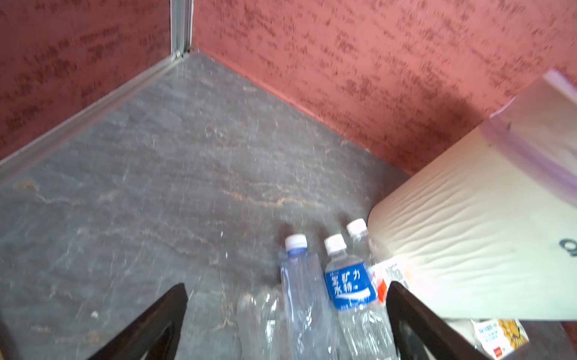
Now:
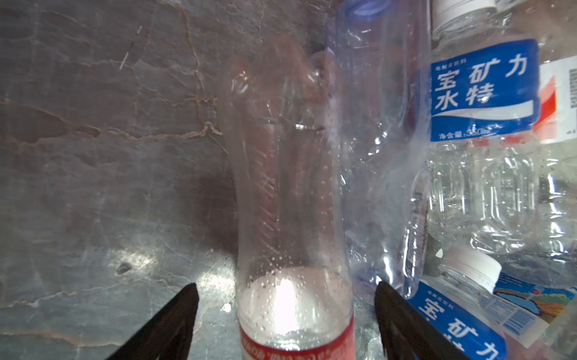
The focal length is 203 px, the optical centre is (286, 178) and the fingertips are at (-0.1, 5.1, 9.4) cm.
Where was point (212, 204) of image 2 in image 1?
out of view
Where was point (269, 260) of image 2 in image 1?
out of view
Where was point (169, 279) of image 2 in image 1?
out of view
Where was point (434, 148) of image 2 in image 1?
[341, 314]
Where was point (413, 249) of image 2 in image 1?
out of view
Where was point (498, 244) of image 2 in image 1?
out of view
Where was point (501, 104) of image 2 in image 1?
[357, 290]
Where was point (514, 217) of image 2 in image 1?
[385, 350]
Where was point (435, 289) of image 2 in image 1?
out of view
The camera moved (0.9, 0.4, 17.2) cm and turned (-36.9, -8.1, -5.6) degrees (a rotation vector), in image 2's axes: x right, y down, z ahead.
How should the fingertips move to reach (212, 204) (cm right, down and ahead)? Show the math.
Same point in image 1: out of view, so can't triangulate
Estimated depth ≈ 12.7 cm
Right of the camera = (x − centre x) × depth / focal length = (212 − 286) × 12.7 / 203 = -4.6 cm
Down from the camera = (y − centre y) × depth / focal length = (204 − 178) × 12.7 / 203 = 1.6 cm
Offset = (right, down, depth) − fingertips = (-4.6, 1.6, 12.7) − (-0.1, 5.1, 9.4) = (-4.5, -3.5, 3.3) cm
Between the fingers? no
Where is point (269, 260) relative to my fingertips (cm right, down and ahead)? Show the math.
Same point in image 1: out of view, so can't triangulate
Estimated depth ≈ 8.8 cm
Right of the camera ≈ -0.7 cm
Down from the camera ≈ 3.3 cm
Offset = (right, down, depth) − fingertips = (-0.7, 3.3, 8.8) − (-0.1, 5.1, 9.4) = (-0.6, -1.8, -0.6) cm
Between the fingers? no
